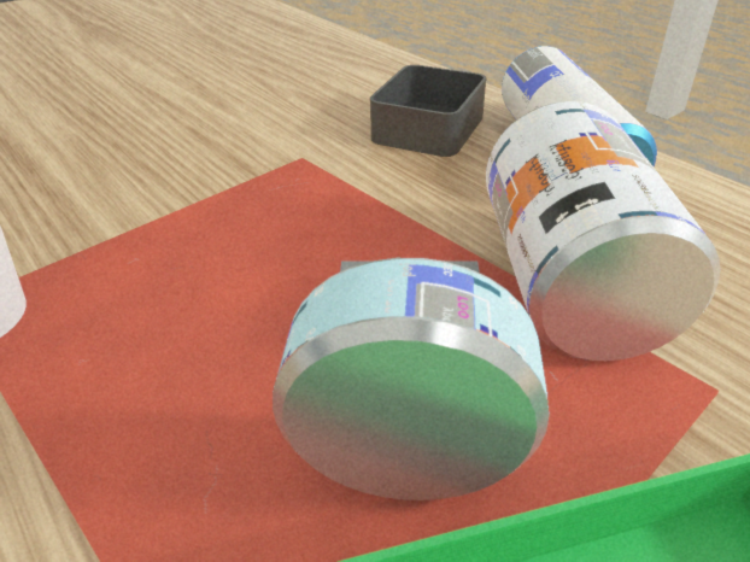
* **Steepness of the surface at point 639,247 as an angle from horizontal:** 90°
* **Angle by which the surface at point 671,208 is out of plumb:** 67°
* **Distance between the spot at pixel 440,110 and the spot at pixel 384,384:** 336 millimeters
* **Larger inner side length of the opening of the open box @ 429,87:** 72 millimeters
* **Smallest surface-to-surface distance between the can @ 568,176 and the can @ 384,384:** 33 millimeters
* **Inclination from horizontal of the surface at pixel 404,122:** 90°
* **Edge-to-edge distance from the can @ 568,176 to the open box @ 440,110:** 87 millimeters
